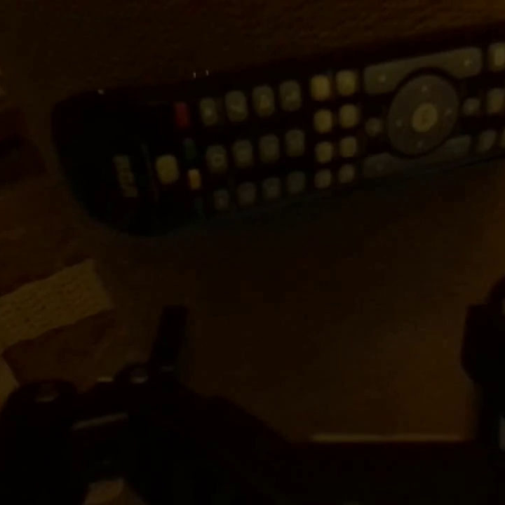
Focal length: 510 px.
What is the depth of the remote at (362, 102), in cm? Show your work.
Physical size ≈ 4.5 cm
Edges: (354, 51), (377, 184)
Size in the image = √((377 - 354)² + (184 - 51)²) = 135 px
Distance from the camera = focal length · physical size / size in the image = 510 · 4.5 / 135 = 17.0 cm
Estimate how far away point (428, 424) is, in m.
0.311
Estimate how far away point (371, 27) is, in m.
0.178
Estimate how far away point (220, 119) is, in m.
0.152
